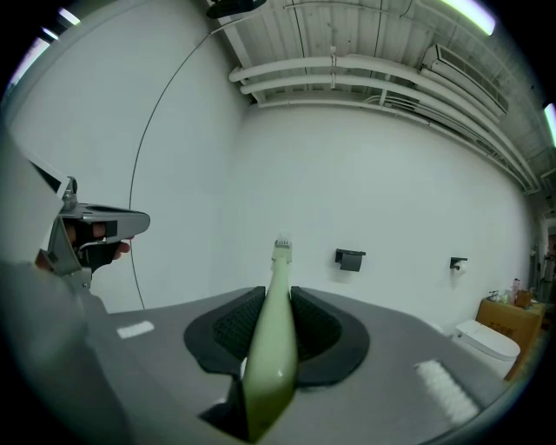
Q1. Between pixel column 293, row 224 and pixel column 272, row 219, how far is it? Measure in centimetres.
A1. about 17 cm

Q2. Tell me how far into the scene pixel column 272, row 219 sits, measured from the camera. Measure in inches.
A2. about 40 in

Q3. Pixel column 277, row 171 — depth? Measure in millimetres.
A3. about 1072 mm

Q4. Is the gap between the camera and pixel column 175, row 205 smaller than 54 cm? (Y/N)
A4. N

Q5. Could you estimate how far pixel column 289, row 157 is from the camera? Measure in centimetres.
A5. about 107 cm

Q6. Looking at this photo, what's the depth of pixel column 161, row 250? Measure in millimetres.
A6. about 650 mm

